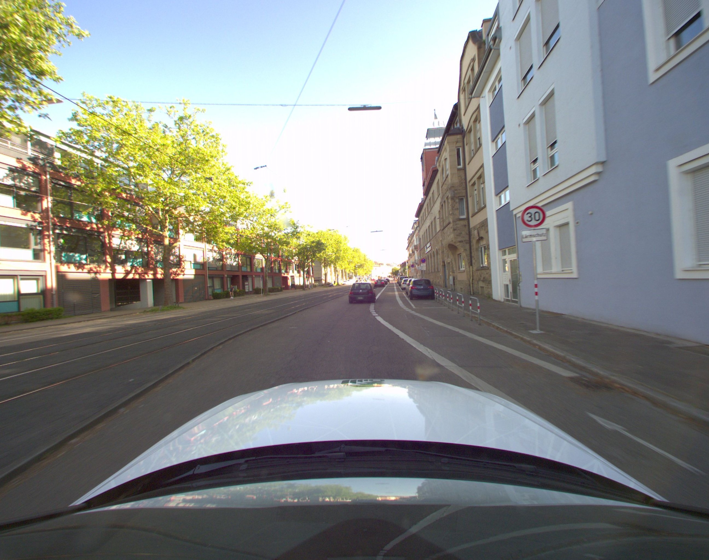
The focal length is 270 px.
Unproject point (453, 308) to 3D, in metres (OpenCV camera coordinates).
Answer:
(4.44, 1.42, 12.51)

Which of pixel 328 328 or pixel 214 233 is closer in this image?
pixel 328 328

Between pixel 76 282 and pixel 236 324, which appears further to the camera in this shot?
pixel 76 282

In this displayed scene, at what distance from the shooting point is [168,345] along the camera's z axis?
21.6 ft

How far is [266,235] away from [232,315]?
3116 centimetres

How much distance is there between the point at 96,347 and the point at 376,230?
102 ft

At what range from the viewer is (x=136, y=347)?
6374 millimetres

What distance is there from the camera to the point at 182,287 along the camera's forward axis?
95.8 ft

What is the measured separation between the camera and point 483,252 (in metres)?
17.1

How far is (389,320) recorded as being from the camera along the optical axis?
958 centimetres

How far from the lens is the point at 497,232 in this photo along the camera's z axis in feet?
44.6

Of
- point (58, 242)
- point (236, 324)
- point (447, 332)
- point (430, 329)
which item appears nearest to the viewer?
point (447, 332)

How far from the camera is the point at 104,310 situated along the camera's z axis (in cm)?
2133

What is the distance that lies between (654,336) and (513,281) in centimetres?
750

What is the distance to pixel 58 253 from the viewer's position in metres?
18.9

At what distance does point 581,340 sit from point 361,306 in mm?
10357

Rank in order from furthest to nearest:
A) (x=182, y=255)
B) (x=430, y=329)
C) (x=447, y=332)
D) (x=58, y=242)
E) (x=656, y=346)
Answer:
(x=182, y=255) > (x=58, y=242) > (x=430, y=329) > (x=447, y=332) > (x=656, y=346)

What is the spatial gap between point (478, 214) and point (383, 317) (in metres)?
10.9

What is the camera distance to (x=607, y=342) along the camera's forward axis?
5.27m

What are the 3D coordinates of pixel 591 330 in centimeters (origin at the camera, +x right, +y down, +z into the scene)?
(543, 121, 620)

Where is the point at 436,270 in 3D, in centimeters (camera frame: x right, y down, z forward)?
(999, -105, 3445)

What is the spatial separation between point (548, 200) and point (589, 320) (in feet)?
13.4

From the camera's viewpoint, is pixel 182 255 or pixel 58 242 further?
pixel 182 255
